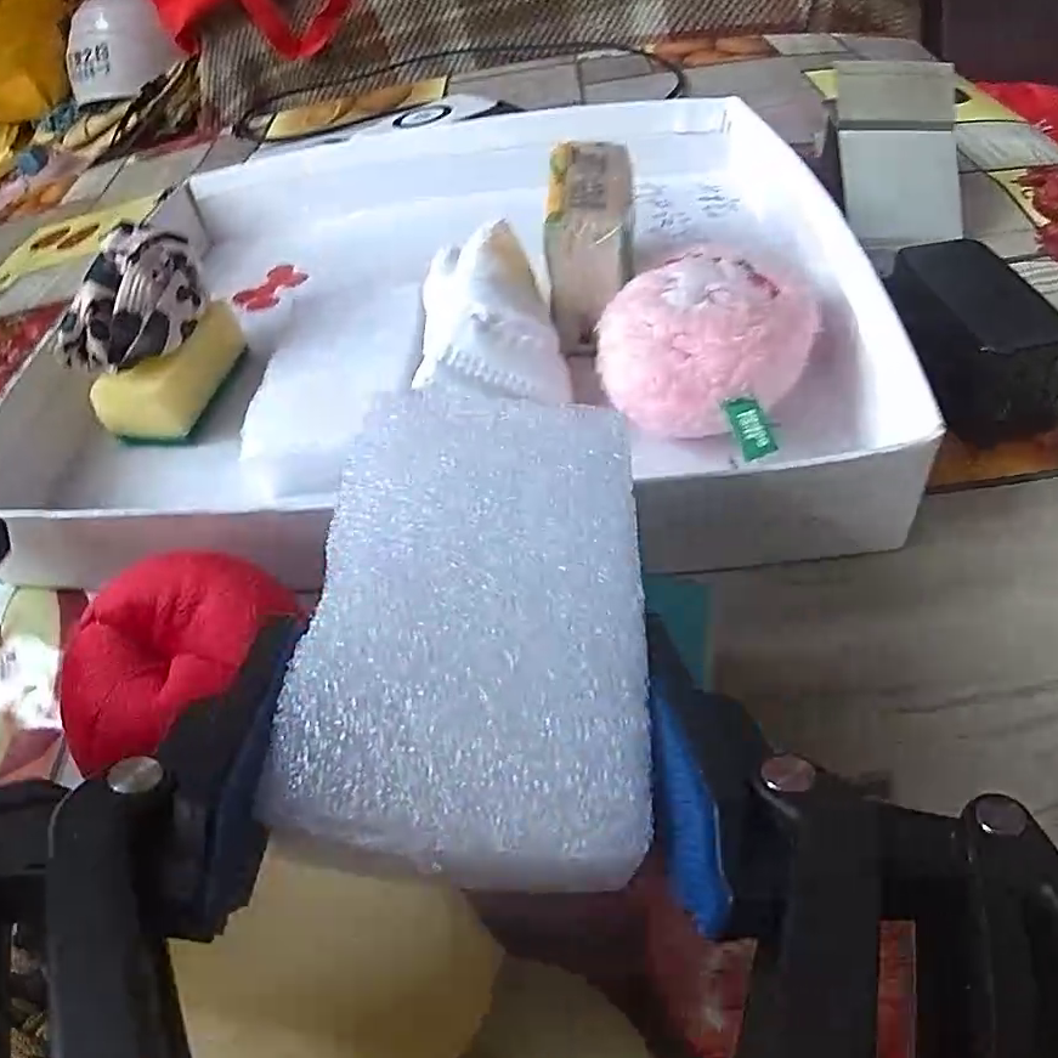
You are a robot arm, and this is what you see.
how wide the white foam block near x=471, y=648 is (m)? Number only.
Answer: 0.05
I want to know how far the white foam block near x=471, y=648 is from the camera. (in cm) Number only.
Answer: 10
